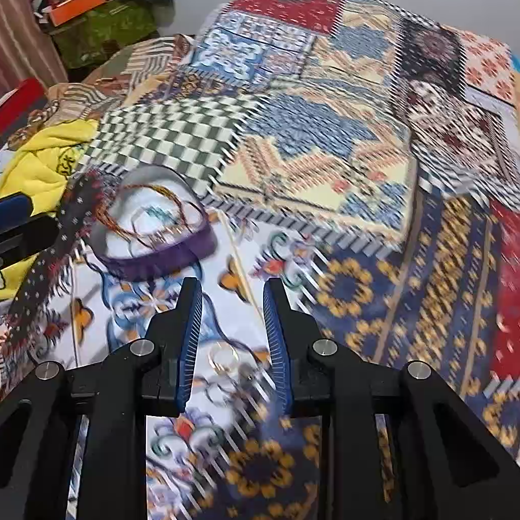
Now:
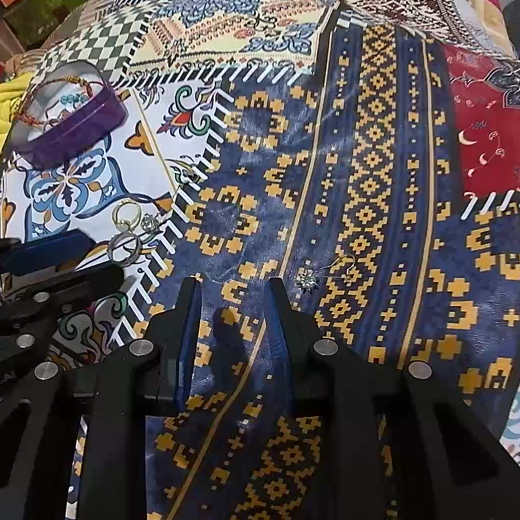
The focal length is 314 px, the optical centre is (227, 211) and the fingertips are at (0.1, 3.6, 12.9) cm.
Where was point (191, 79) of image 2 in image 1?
[288, 227]
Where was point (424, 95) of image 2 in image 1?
[481, 277]
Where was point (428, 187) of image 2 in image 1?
[466, 362]
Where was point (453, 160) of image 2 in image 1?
[489, 343]
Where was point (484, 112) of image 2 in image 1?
out of view
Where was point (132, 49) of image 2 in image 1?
[220, 163]
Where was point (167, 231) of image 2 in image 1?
[262, 380]
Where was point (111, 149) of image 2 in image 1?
[204, 283]
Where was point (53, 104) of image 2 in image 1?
[138, 211]
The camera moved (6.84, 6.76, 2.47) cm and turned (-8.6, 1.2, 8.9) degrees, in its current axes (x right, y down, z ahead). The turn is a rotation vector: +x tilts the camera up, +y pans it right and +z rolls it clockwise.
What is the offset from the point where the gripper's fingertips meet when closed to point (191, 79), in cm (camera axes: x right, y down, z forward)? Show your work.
Match in image 1: (288, 227)
Lens distortion: too large to triangulate
Depth by eye: about 21.8 cm
Right of the camera: about -2.7 cm
Down from the camera: about -9.8 cm
Offset = (right, down, depth) - fingertips = (-2.7, -9.8, 21.8) - (0.1, 3.6, 12.9) = (-2.8, -13.4, 8.9) cm
Would closing now pinch that exact spot? no
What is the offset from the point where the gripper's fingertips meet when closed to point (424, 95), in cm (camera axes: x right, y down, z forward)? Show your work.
Match in image 1: (481, 277)
Lens distortion: too large to triangulate
Depth by eye: about 16.1 cm
Right of the camera: about 12.6 cm
Down from the camera: about -7.4 cm
Offset = (right, down, depth) - fingertips = (12.6, -7.4, 16.1) - (0.1, 3.6, 12.9) = (12.5, -11.0, 3.2) cm
Would closing now pinch that exact spot? no
